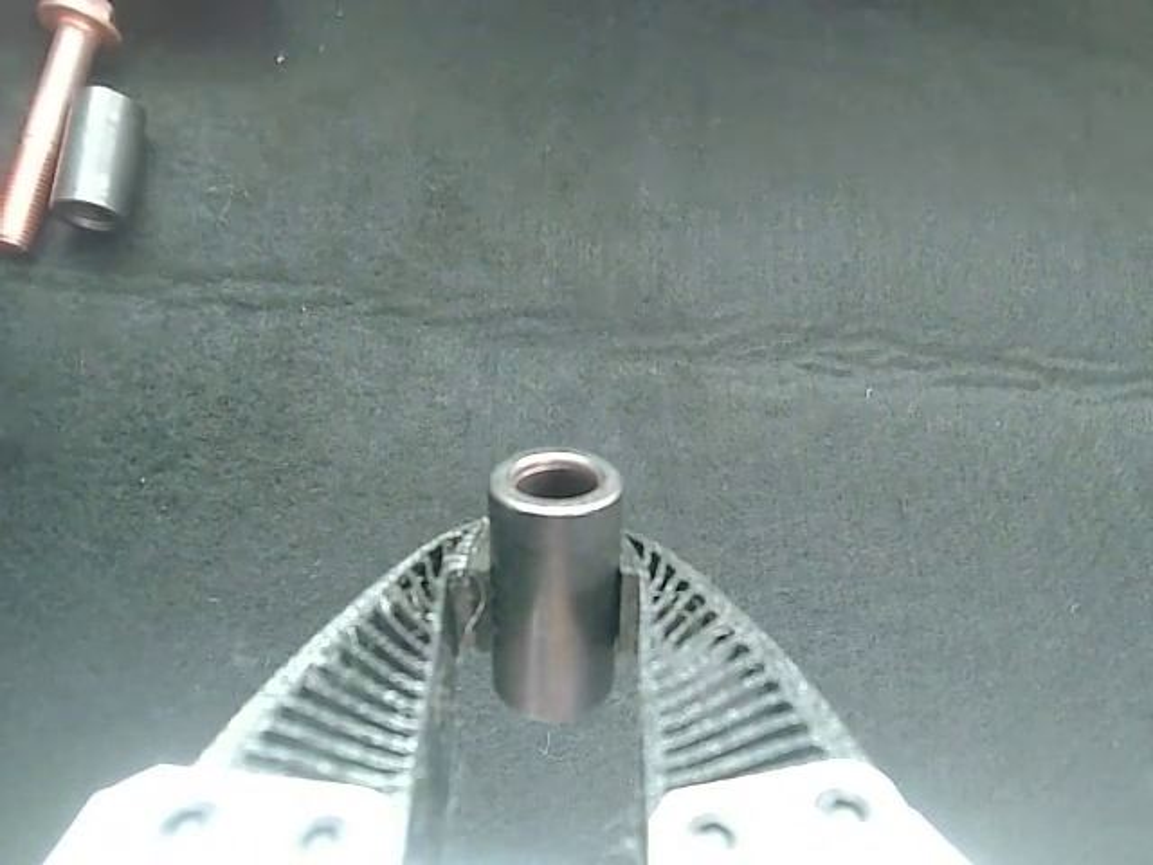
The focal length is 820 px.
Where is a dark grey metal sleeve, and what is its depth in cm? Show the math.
Location: (555, 597)
Edges: (553, 451), (553, 723)
Span in pixels = 723 - 451 = 272 px
Actual span ≈ 4.2 cm
Depth = focal length × actual span / span in pixels = 820 × 4.2 / 272 = 12.7 cm
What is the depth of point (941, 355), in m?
0.285
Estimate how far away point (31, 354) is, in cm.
21.8
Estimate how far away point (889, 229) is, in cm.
29.6
